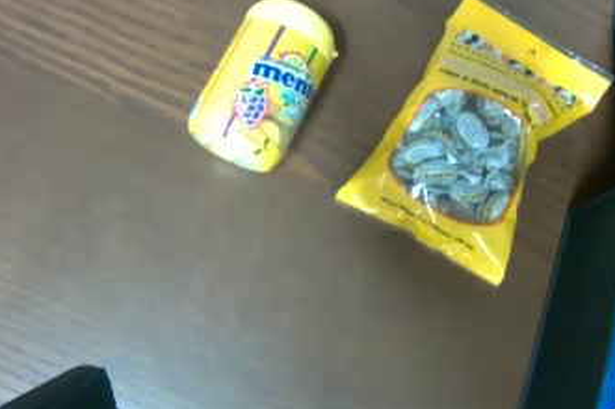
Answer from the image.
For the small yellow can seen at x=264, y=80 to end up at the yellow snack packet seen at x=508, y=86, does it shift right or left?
Right
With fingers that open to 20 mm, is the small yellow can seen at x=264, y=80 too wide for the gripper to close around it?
Yes
